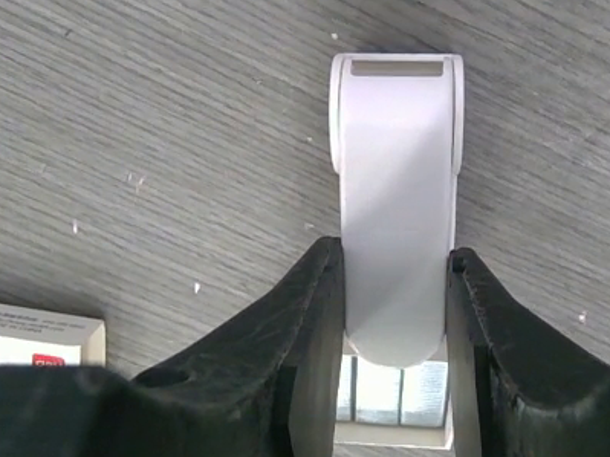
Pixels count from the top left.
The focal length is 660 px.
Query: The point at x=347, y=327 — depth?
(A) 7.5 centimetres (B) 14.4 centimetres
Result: (B) 14.4 centimetres
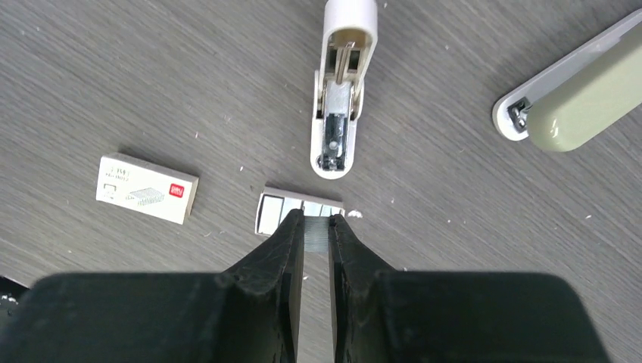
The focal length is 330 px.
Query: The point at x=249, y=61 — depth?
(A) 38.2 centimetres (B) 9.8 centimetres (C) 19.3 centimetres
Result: (C) 19.3 centimetres
